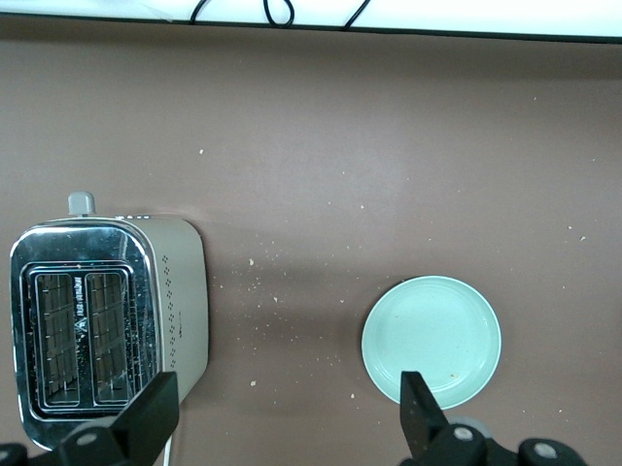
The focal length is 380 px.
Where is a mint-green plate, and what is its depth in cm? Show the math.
Pixel: (432, 325)
Edge pixels: (364, 332), (499, 350)
Apparent size = √((499 - 364)² + (350 - 332)²) = 136 px
Physical size ≈ 19.7 cm
Depth = focal length · physical size / apparent size = 380 · 19.7 / 136 = 55.0 cm
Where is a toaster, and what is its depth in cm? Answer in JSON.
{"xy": [109, 291], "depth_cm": 41.0}
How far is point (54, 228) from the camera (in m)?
0.375
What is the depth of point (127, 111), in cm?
54.8
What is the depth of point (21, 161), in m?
0.556
